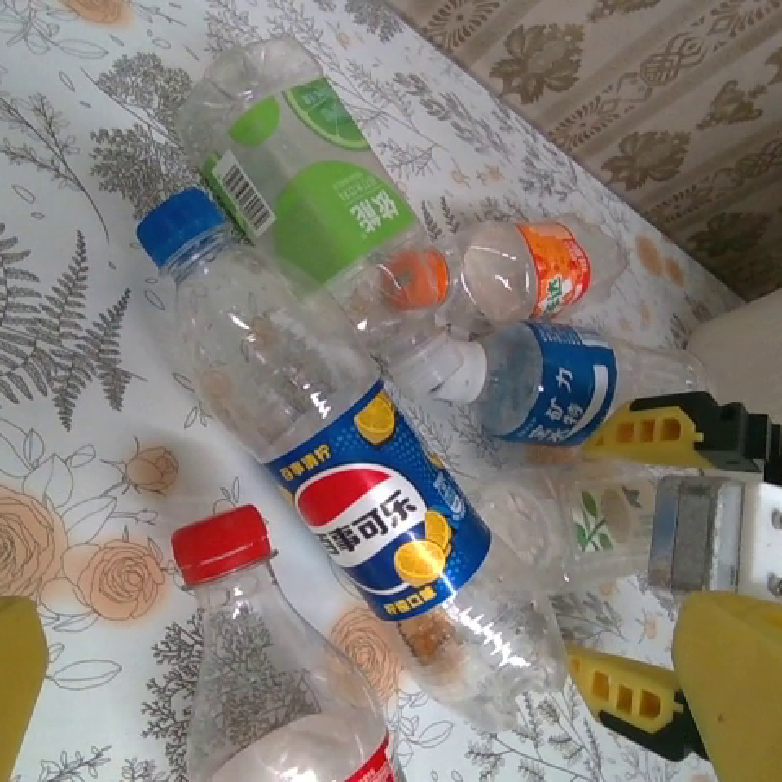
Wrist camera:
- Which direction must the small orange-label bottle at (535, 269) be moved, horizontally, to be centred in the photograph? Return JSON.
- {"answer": "left"}
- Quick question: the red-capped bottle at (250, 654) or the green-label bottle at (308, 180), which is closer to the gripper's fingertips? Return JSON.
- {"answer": "red-capped bottle"}
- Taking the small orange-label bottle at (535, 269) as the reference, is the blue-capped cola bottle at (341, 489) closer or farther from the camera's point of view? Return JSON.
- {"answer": "closer"}
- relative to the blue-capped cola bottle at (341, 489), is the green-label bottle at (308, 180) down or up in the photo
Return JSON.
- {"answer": "up"}
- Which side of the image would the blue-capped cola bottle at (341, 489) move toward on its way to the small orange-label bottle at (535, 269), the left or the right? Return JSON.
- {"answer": "right"}
